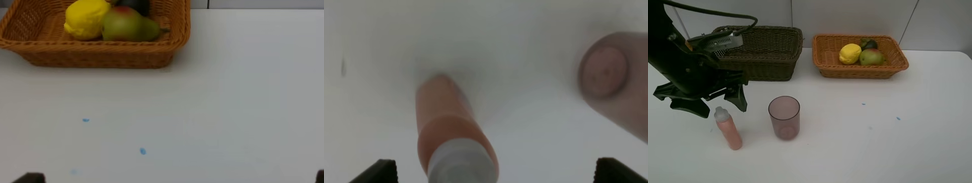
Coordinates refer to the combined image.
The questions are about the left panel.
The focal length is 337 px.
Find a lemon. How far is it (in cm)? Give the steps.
Pixel: (85, 16)
Edges: (65, 10), (101, 23)
Size in the image = sqrt((101 - 65)^2 + (23 - 10)^2) = 38 px
Physical size: about 5.9 cm
Depth = focal length * physical size / size in the image = 337 * 5.9 / 38 = 52.3 cm
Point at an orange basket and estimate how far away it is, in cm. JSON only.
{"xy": [93, 55], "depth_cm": 51.6}
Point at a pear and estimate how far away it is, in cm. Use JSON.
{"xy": [128, 24], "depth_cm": 50.8}
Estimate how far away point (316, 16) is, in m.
0.648
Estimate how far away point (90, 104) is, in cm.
50.2
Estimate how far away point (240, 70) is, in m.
0.545
